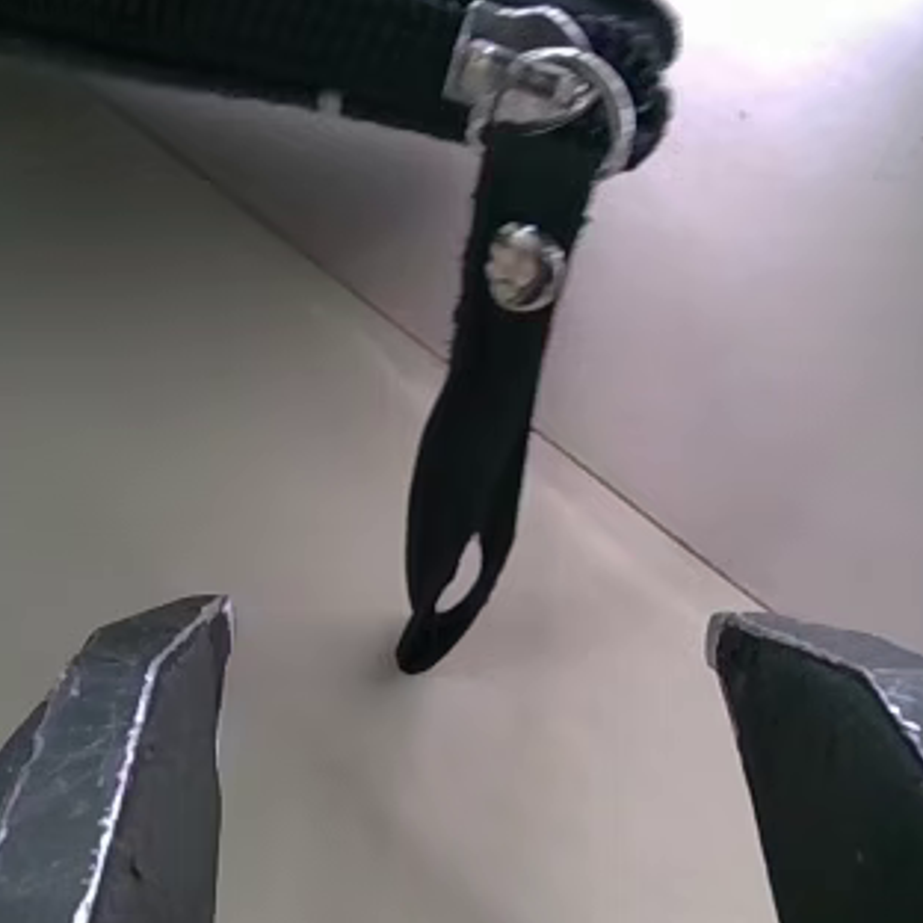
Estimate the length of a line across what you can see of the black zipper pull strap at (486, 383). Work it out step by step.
Real span ≈ 5.7 cm
Endpoints: (416, 672), (548, 132)
Apparent span = √((548 − 416)² + (672 − 132)²) = 556 px
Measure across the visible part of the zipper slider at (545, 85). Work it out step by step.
Real span ≈ 1.2 cm
Endpoints: (534, 131), (564, 14)
Apparent span = √((564 − 534)² + (131 − 14)²) = 121 px
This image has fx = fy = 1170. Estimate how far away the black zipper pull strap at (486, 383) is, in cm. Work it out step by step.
Depth = focal length × real span ÷ apparent span = 1170 × 5.7 ÷ 556 = 12.0 cm
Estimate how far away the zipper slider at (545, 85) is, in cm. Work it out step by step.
Depth = focal length × real span ÷ apparent span = 1170 × 1.2 ÷ 121 = 11.6 cm
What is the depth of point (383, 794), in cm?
11.8
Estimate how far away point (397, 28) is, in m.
0.120
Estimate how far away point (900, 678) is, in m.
0.075
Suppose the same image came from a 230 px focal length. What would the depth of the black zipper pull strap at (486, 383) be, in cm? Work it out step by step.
Depth = focal length × real span ÷ apparent span = 230 × 5.7 ÷ 556 = 2.4 cm
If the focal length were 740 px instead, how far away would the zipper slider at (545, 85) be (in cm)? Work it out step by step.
Depth = focal length × real span ÷ apparent span = 740 × 1.2 ÷ 121 = 7.3 cm
